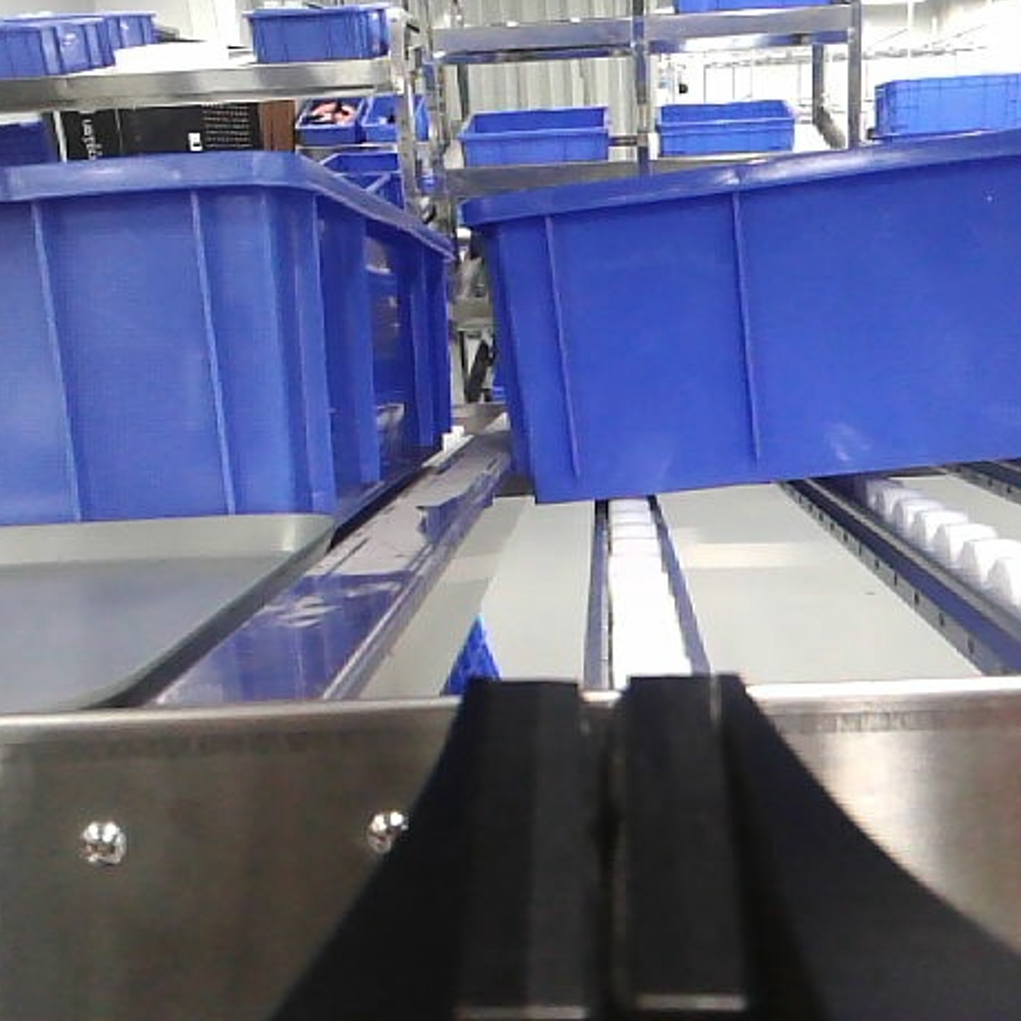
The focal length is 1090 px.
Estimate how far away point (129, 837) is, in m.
0.207
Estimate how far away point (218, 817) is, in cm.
20.7
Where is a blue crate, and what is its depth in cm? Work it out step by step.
Pixel: (158, 334)
Opposite edges: (159, 157), (168, 516)
Size in the image = sqrt((168 - 159)^2 + (516 - 157)^2) = 359 px
True size ≈ 15.1 cm
Distance = focal length * true size / size in the image = 1090 * 15.1 / 359 = 45.8 cm
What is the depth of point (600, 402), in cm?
61.1
